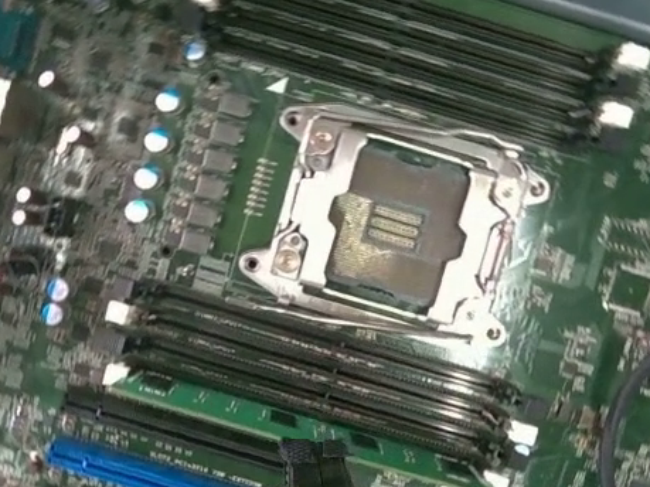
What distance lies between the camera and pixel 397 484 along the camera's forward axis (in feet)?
0.71

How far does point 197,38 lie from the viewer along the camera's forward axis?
0.20 metres

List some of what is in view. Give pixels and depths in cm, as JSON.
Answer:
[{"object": "square metal socket", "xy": [398, 222], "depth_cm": 20.9}, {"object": "ram", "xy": [317, 426], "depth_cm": 20.0}]

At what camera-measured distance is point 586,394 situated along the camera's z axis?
217mm

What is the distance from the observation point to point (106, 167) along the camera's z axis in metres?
0.21

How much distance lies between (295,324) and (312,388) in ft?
0.08

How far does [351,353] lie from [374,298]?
0.02 m

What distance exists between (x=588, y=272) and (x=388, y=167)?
8.6 centimetres

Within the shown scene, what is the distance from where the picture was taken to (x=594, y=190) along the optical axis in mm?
215

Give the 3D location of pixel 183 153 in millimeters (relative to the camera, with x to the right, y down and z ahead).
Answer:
(-53, -34, 207)

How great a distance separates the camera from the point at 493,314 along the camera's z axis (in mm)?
213

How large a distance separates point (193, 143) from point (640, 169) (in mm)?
168

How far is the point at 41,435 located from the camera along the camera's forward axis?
20.7cm

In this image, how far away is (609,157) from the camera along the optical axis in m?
0.21

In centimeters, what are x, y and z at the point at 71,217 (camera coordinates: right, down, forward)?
(-9.5, -1.0, 20.2)
